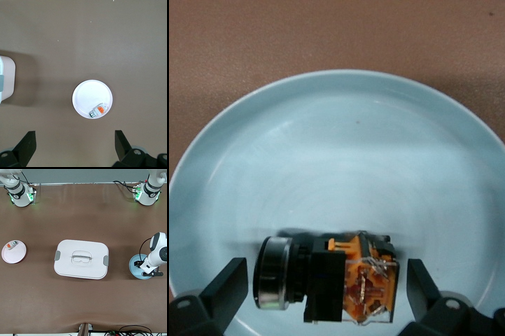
Prompt: In a straight line, how far is the blue plate near 349,139 from the fingertips, in centimeters? Use a full sentence.
Response: The blue plate near 349,139 is located 8.4cm from the end effector's fingertips.

Prompt: What lateral offset do the fingertips have to make up to be aligned with the switch near 328,279, in centimeters? Use a full sentence.
Response: The lateral move that lines the hand up with the switch near 328,279 is 0.3cm right.

